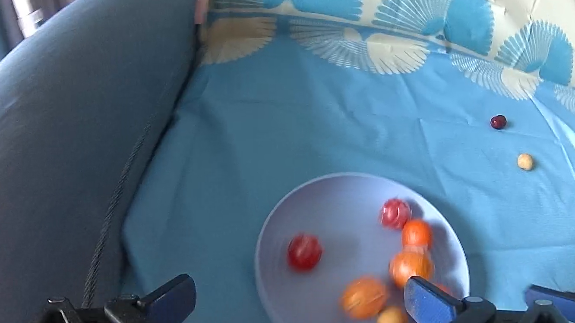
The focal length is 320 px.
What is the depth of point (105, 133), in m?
0.250
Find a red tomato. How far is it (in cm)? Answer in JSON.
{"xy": [305, 250], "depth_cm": 27.4}
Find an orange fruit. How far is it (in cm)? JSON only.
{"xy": [365, 295], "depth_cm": 24.6}
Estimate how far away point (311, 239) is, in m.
0.278
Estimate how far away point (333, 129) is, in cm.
40.6
